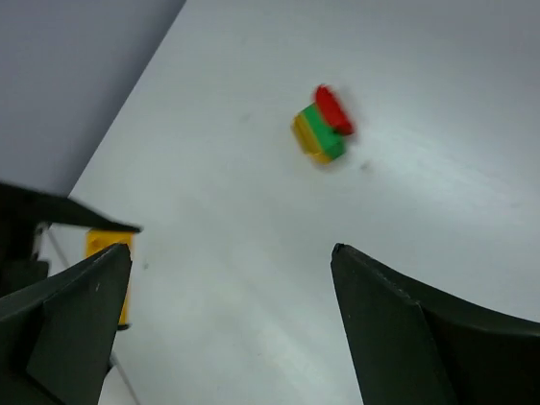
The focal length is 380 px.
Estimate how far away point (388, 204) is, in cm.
39.9
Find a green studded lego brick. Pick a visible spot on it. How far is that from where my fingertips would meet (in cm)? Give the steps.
Where the fingertips would meet: at (229, 251), depth ≈ 14.9 cm
Green studded lego brick: at (331, 142), depth ≈ 43.0 cm
Forward = object depth - fingertip depth = 43.0 - 14.9 = 28.1 cm
Right of the fingertips ≈ 11.7 cm
Down from the fingertips ≈ -8.4 cm
Straight-line distance = sqrt(forward^2 + right^2 + down^2) = sqrt(28.1^2 + 11.7^2 + (-8.4)^2) = 31.6 cm
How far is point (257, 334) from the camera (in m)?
0.45
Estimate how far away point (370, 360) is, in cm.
10.7
